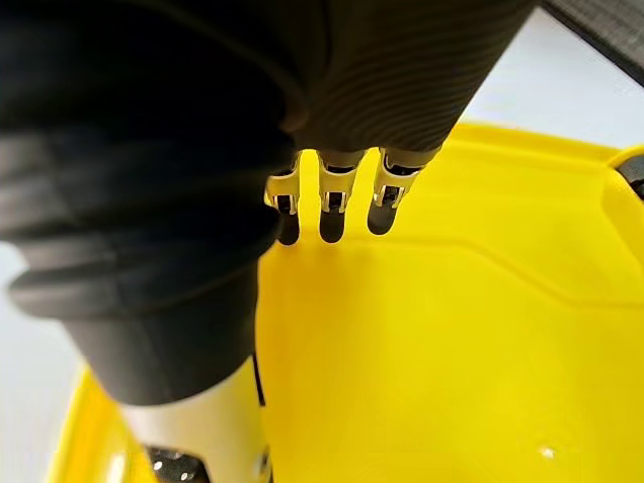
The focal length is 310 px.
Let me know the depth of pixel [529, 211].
25 cm

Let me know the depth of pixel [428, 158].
11 cm

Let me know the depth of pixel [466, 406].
16 cm

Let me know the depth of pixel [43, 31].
3 cm

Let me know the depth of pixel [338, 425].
15 cm

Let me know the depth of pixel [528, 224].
24 cm

